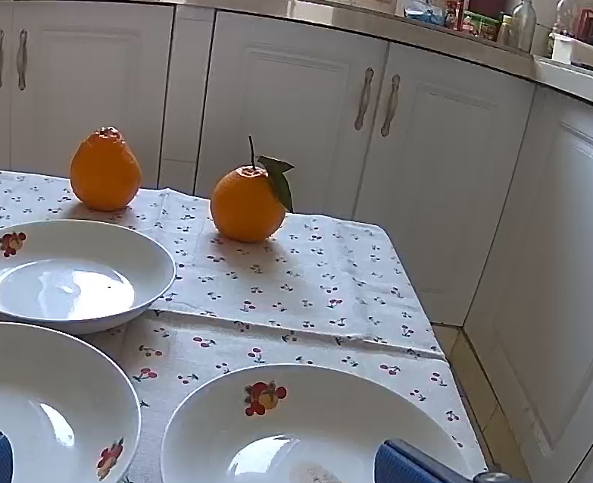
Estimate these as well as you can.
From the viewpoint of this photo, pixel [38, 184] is 66.4 centimetres away.
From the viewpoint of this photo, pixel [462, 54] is 118.5 centimetres away.
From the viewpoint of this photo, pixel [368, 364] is 45.2 centimetres away.
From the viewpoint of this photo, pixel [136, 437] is 27.5 centimetres away.
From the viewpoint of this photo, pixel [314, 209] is 135.5 centimetres away.
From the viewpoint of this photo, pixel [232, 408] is 33.9 centimetres away.
